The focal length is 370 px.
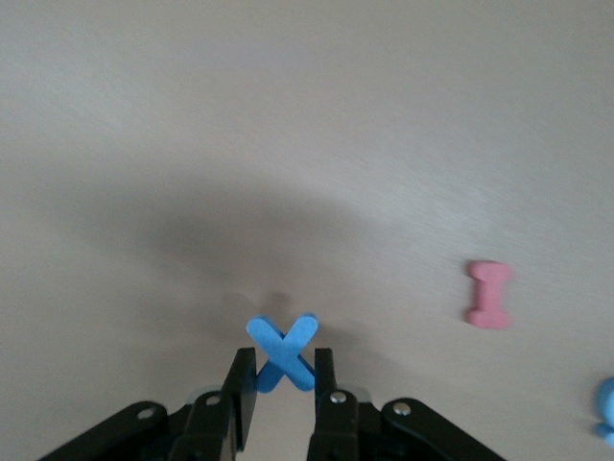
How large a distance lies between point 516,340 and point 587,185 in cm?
8.3

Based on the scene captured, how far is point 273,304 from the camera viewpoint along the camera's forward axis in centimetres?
18.5

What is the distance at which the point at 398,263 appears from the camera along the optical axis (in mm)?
182

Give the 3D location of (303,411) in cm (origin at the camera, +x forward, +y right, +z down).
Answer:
(18.7, -0.3, 9.1)

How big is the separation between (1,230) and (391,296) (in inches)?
7.92

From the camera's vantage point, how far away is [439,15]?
177mm

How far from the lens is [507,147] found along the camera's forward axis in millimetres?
178

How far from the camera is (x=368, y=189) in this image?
181mm

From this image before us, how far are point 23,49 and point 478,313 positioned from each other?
0.257 meters

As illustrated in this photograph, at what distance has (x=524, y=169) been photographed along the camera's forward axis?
0.178 meters

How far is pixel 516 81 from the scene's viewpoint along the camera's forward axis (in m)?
0.177

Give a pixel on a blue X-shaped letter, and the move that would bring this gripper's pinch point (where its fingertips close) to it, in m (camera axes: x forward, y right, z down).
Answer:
(289, 336), offset (-0.009, 0.002, -0.016)

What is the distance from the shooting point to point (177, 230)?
7.30 inches

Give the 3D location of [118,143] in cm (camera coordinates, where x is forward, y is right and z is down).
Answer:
(18.4, -9.5, -4.4)
